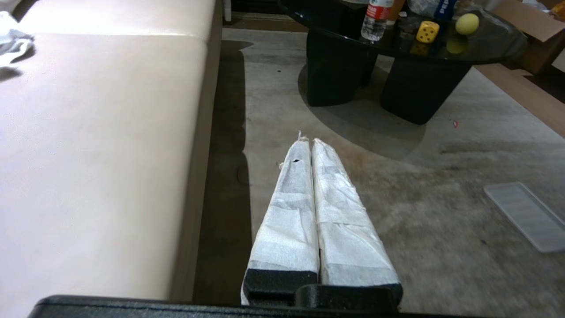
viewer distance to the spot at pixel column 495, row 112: 1473 millimetres.
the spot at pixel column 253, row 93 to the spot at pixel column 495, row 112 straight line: 1261 millimetres.
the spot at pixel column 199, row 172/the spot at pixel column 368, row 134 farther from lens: The spot at pixel column 368, row 134.
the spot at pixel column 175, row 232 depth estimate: 366 millimetres.
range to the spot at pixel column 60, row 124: 454 millimetres.
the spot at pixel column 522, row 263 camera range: 851 millimetres.
